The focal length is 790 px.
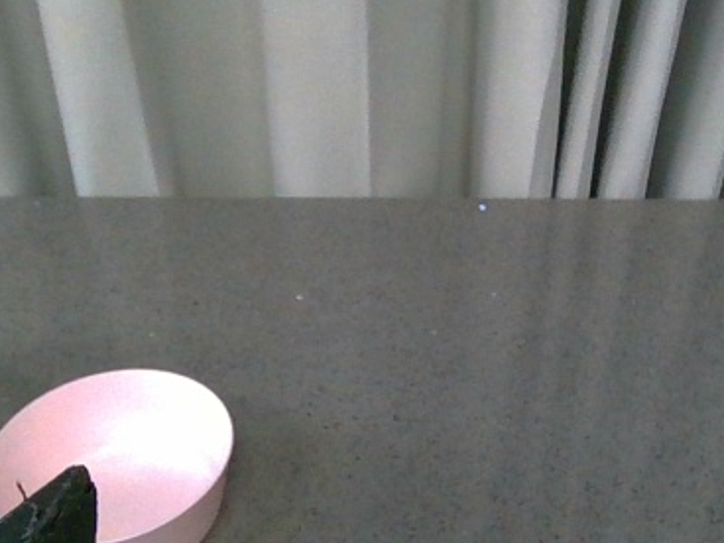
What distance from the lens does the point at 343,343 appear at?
1.747ft

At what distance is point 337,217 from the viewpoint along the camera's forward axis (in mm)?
706

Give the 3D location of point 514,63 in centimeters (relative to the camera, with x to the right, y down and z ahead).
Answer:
(12.4, -16.8, 64.7)

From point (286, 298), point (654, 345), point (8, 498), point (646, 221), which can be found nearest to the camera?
point (8, 498)

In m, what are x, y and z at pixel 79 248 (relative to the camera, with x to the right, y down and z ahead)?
(-0.235, -0.019, 0.651)

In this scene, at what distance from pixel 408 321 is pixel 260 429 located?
14.6cm

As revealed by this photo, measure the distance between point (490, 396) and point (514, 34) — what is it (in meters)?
0.310

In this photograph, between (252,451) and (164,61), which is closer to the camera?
(252,451)

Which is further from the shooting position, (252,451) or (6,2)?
(6,2)

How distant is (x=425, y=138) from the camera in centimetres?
70.8

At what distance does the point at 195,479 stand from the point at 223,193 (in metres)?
0.402

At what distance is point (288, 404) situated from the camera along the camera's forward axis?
476mm

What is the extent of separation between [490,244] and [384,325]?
155 mm

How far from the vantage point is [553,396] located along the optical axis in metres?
0.481

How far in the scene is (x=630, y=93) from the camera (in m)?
0.656

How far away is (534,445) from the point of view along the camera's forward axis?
1.455ft

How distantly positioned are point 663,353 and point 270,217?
1.160 feet

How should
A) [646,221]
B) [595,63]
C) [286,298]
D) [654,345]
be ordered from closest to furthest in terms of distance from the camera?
1. [654,345]
2. [286,298]
3. [595,63]
4. [646,221]

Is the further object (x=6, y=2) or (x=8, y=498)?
(x=6, y=2)

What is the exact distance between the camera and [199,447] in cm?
41.8

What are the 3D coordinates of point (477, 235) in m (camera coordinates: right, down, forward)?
(0.098, -0.031, 0.674)

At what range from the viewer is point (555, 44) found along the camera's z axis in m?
0.627

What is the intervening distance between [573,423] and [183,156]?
1.495ft
